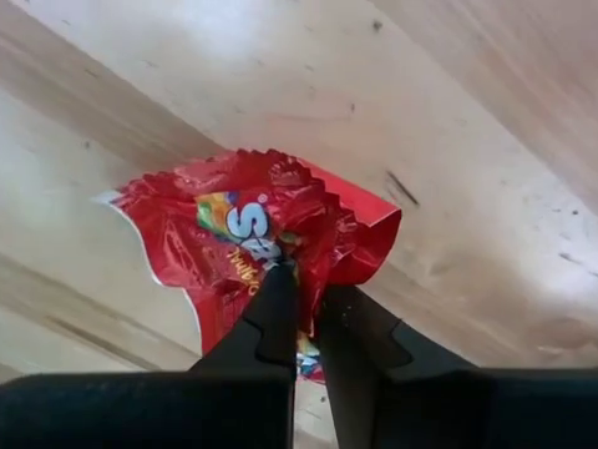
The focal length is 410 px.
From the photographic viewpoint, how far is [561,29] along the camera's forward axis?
81 millimetres

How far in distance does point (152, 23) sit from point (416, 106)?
0.059 meters

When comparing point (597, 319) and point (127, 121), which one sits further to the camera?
point (597, 319)

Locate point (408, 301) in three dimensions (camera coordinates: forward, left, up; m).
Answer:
(0.123, -0.032, -0.023)

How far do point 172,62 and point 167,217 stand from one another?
38mm

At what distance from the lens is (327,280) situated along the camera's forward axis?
0.316 feet

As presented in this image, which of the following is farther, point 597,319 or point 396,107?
point 597,319

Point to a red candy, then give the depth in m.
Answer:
(244, 236), 0.103 m

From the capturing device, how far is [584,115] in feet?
0.296

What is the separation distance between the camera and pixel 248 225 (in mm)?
102

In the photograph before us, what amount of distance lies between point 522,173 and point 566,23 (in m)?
0.033

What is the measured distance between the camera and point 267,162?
97 millimetres

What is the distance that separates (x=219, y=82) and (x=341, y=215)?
40 mm

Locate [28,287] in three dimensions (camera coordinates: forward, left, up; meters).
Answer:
(0.126, 0.087, -0.020)

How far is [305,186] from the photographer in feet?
0.318

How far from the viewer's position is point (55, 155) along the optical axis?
9.9cm

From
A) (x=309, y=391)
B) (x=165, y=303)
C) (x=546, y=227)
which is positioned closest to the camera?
(x=546, y=227)

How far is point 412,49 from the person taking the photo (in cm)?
8.4
